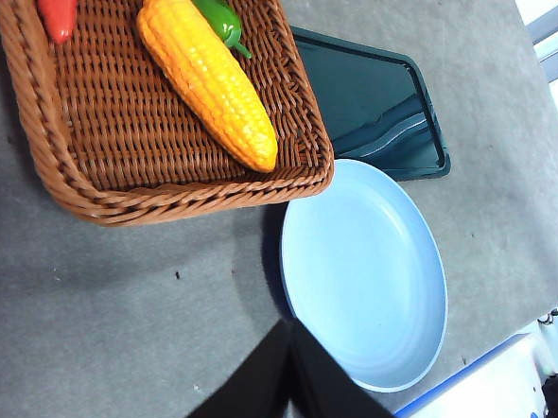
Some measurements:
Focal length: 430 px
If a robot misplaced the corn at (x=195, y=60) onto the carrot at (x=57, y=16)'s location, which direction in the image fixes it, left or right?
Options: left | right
right
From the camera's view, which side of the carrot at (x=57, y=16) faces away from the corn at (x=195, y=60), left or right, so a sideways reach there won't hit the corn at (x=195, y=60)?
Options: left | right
left
